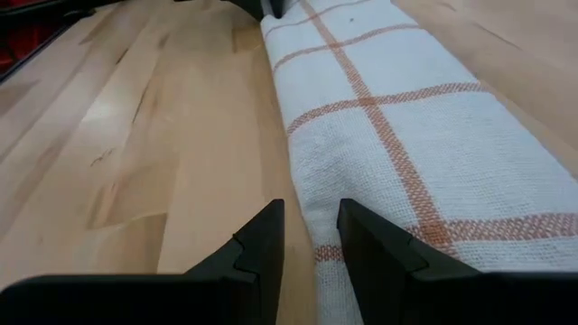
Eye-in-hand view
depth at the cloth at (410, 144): 12 cm
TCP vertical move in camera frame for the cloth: Up
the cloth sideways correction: Right by 4 cm
